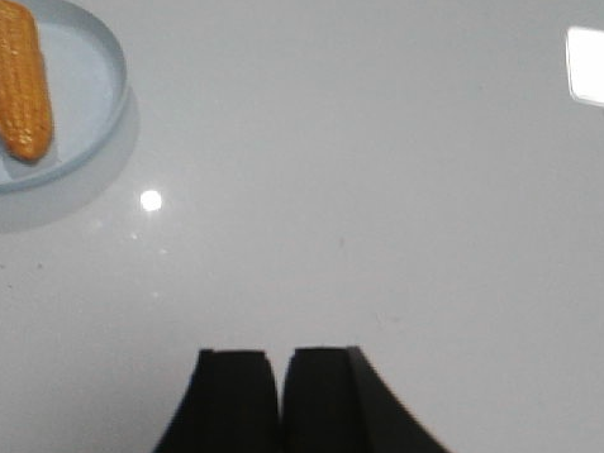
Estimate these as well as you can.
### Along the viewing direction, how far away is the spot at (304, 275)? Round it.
41 cm

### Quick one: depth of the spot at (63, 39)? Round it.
50 cm

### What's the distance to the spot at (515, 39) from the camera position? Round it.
55 cm

